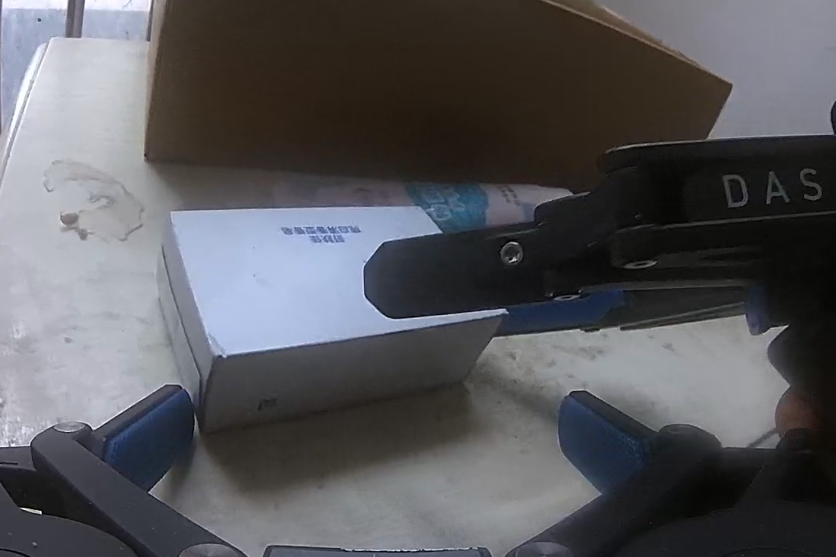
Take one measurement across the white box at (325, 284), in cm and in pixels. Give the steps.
Physical span ≈ 6.0 cm
Edges: (312, 208), (348, 407)
Apparent span = √((348 - 312)² + (407 - 208)²) = 202 px
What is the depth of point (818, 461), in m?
0.070
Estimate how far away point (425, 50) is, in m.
0.226
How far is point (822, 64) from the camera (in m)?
0.591
